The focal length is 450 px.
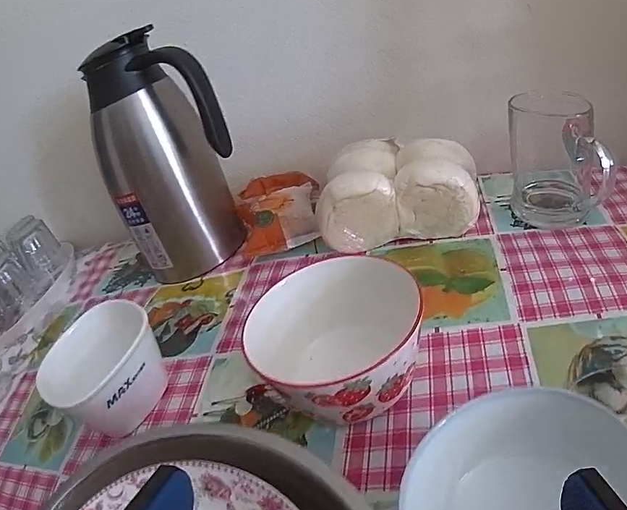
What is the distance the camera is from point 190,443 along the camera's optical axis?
0.22m

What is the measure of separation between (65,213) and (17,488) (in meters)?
0.49

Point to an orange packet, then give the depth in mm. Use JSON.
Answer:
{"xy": [279, 205], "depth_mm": 459}

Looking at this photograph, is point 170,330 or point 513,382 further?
point 170,330

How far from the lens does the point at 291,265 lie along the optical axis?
0.44 meters

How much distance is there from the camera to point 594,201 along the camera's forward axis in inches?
13.49

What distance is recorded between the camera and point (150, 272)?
535mm

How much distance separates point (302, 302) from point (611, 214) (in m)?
0.32

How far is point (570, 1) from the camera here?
38.9cm

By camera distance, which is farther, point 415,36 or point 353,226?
point 415,36

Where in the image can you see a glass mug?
(554, 162)

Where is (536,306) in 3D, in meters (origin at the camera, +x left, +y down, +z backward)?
(-0.165, 0.034, -0.298)

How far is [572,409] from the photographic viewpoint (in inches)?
6.84

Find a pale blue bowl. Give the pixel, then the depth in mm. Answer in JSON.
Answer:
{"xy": [518, 509], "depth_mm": 166}

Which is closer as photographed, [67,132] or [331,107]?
[331,107]

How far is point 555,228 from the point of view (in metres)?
0.38

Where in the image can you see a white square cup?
(105, 364)

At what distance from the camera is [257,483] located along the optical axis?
0.18m

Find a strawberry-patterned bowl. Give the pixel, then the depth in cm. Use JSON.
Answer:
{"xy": [337, 336], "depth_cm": 31.7}

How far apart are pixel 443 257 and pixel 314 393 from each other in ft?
0.66

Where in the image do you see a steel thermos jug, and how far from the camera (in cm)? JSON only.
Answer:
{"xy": [163, 162], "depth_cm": 42.9}

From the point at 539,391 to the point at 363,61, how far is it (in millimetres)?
426

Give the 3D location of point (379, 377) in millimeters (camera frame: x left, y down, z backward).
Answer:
(-35, 65, -228)
